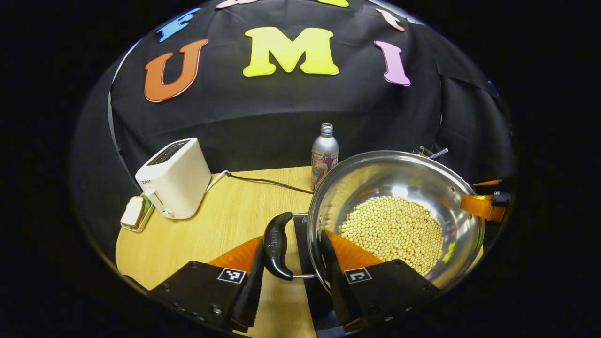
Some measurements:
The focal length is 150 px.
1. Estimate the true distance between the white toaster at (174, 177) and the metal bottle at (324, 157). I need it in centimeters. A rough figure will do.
32 centimeters
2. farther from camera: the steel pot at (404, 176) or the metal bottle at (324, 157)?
The metal bottle
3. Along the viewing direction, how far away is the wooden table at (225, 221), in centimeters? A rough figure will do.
27 centimeters
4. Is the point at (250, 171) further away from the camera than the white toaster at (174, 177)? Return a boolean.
True
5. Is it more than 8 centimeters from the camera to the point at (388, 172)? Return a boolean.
True
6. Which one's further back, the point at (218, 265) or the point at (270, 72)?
The point at (270, 72)
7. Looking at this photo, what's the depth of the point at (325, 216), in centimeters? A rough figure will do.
16 centimeters
